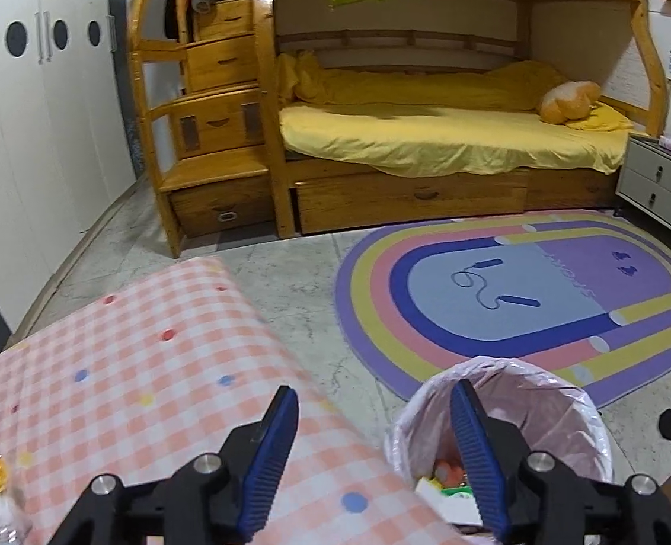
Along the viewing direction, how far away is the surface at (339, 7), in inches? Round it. 80
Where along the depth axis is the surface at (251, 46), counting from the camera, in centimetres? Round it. 154
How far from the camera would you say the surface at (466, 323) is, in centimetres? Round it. 88
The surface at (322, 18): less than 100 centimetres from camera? Nope
